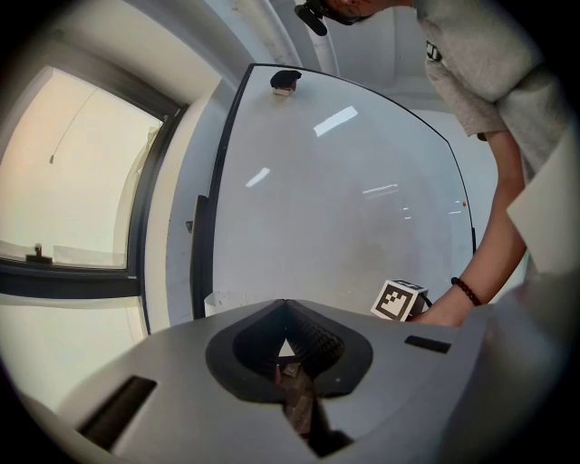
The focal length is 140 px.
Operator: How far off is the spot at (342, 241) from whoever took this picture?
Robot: Depth: 261 mm.
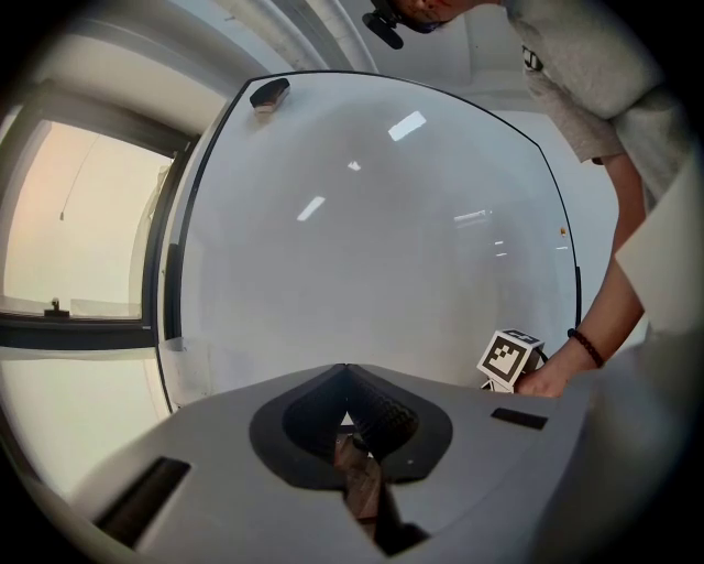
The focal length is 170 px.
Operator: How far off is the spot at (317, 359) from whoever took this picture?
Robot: Depth: 240 mm.
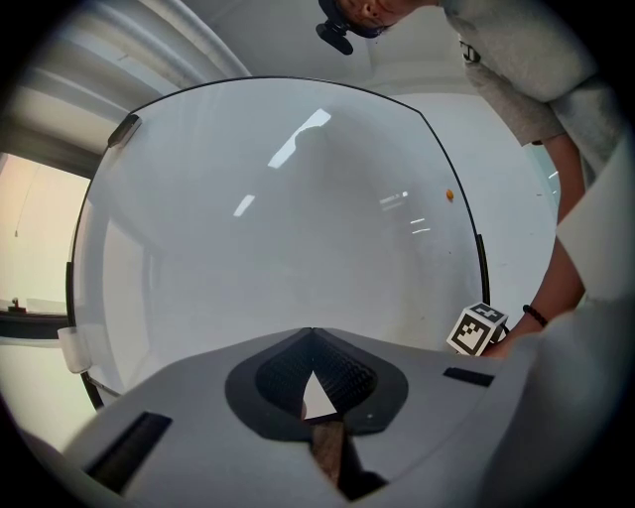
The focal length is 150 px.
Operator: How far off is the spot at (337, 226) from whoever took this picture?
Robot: Depth: 249 mm.
